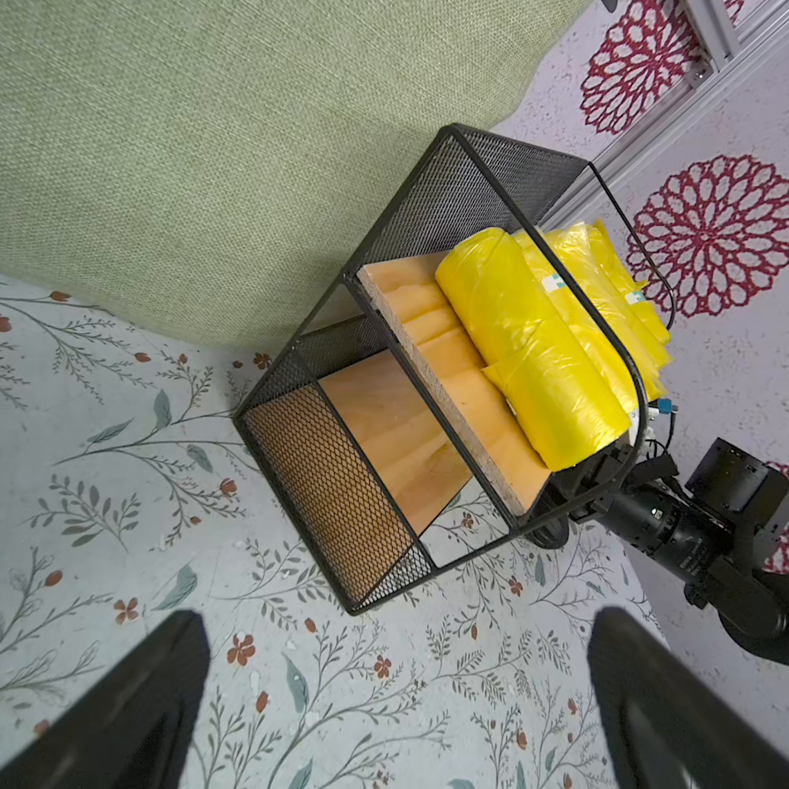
The true length of the yellow roll at [569, 413], not its pixel size, is 13.1 cm.
The estimated width of the yellow roll at [569, 413] is 5.2 cm.
Along the camera's viewing axis, the yellow roll at [569, 413] is 24.8 cm out.
